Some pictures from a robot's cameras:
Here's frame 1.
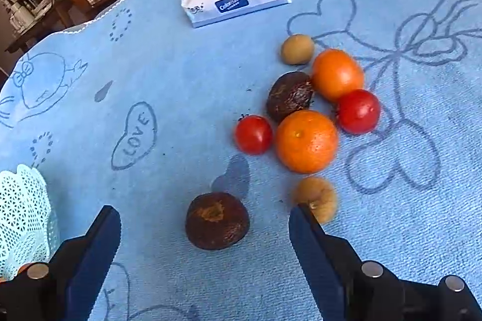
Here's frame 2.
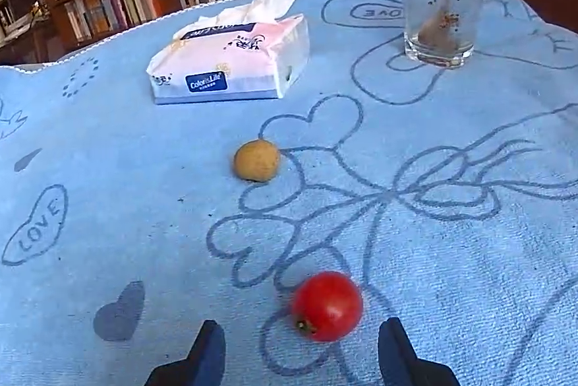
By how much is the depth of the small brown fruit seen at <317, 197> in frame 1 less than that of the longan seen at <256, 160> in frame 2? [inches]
3.2 in.
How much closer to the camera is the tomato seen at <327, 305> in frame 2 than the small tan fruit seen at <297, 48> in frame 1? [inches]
3.0 in.
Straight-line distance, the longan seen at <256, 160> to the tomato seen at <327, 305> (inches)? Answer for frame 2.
4.5 in.
